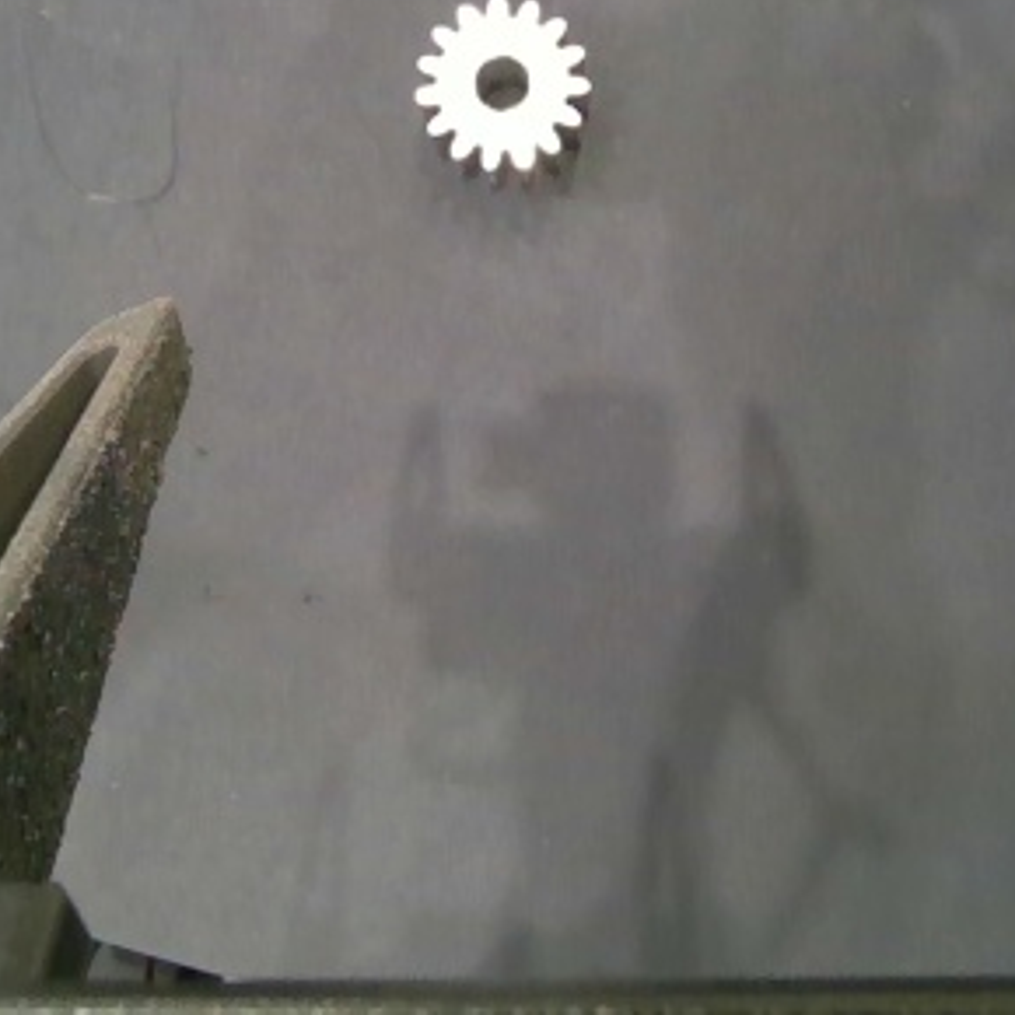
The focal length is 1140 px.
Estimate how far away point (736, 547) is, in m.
0.357
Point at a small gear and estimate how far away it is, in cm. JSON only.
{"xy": [505, 85], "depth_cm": 34.7}
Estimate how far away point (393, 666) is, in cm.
36.4
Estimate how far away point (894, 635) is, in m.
0.355
